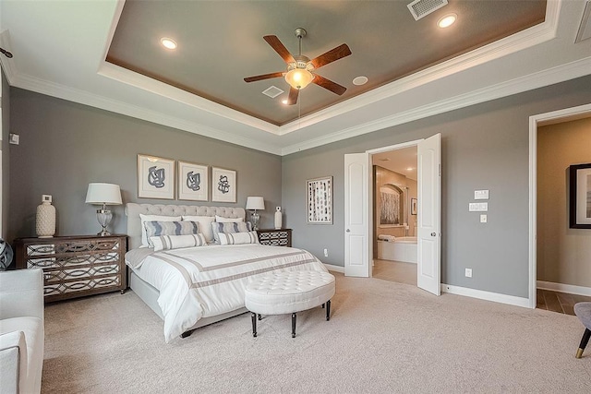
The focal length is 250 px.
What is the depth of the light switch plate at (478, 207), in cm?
356.2
